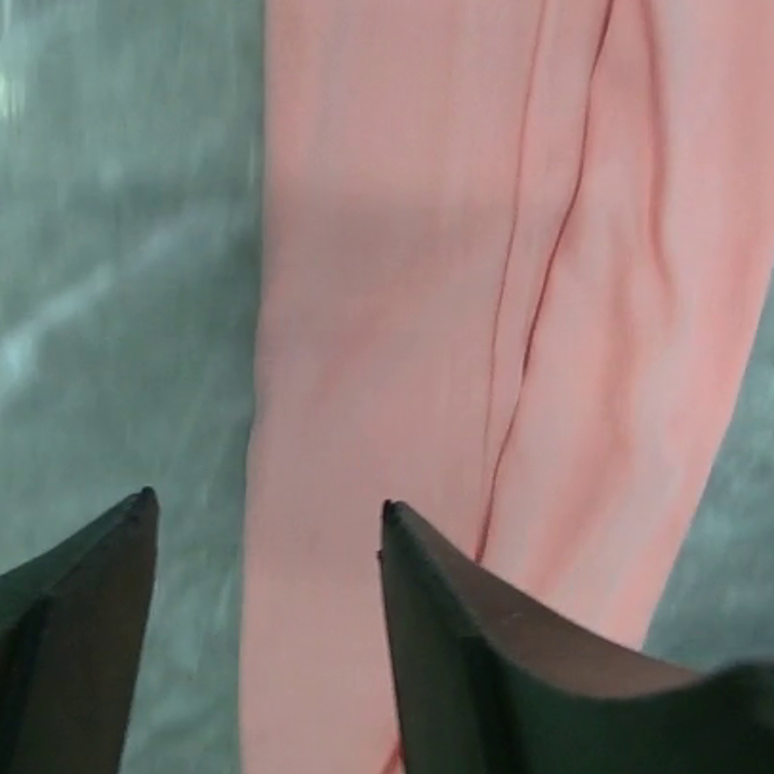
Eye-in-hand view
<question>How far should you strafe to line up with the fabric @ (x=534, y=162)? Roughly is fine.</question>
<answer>9 cm right</answer>
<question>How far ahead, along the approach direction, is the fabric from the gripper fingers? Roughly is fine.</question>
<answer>17 cm</answer>
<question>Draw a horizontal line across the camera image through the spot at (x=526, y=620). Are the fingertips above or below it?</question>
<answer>above</answer>
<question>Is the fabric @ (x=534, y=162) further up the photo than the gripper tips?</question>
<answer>yes</answer>
